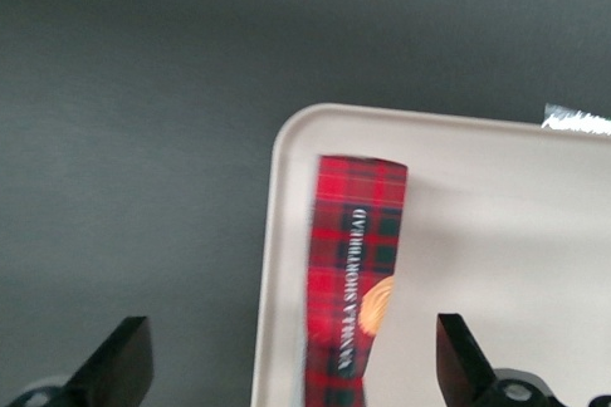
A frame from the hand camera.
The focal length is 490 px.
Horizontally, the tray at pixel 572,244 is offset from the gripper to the right.
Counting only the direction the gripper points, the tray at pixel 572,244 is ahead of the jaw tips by 6.4 inches.
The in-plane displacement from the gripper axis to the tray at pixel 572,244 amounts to 7.1 inches right and 1.2 inches down.
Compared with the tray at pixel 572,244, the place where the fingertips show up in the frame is lower.
